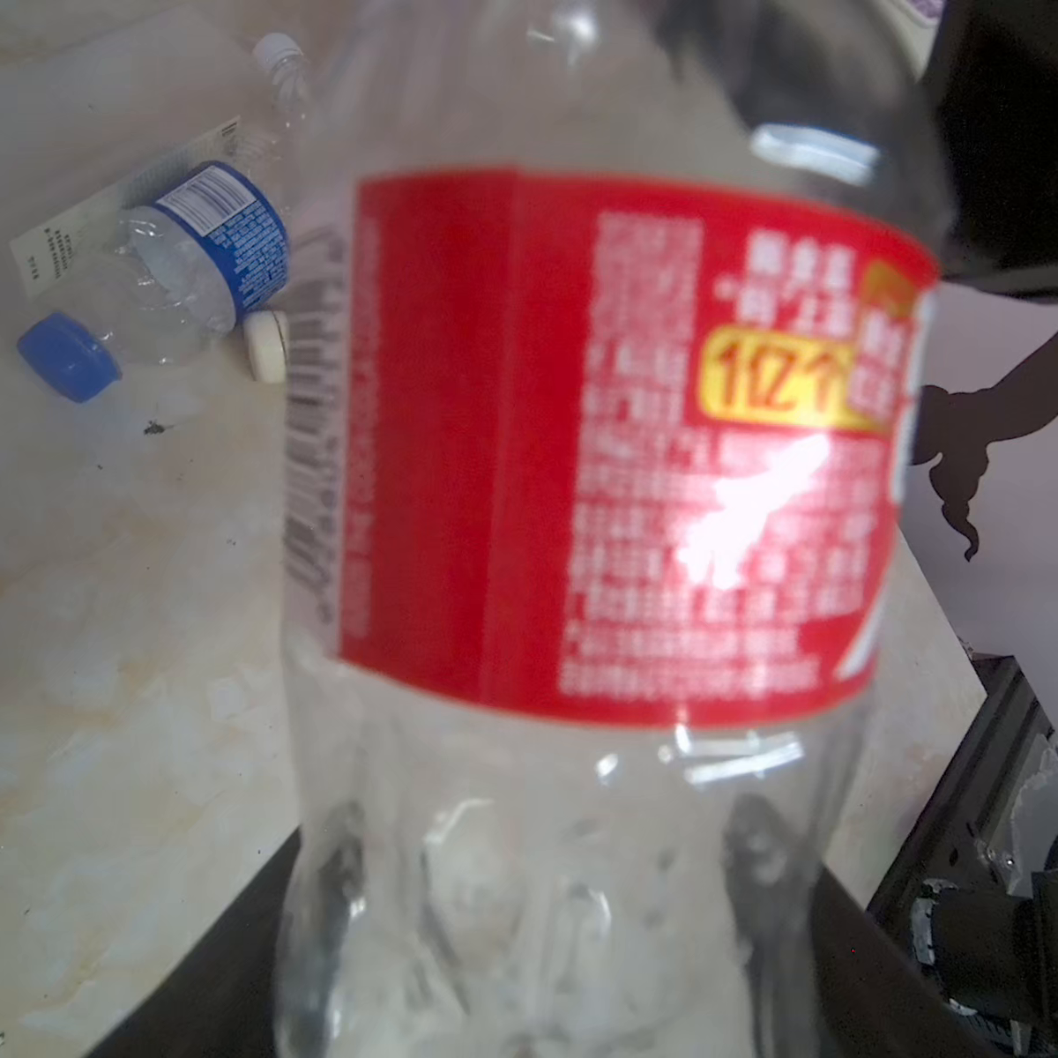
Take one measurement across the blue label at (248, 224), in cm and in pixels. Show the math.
True span ≈ 3.7 cm
Opposite edges: (207, 254), (271, 208)
Span in the image = sqrt((271 - 207)^2 + (254 - 208)^2) = 79 px
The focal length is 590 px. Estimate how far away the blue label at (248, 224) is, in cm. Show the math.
Distance = focal length * true span / span in the image = 590 * 3.7 / 79 = 27.6 cm
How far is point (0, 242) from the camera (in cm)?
21.9
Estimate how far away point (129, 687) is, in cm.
23.2
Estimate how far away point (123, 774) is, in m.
0.22
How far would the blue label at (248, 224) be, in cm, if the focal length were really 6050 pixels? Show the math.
Distance = focal length * true span / span in the image = 6050 * 3.7 / 79 = 283.4 cm
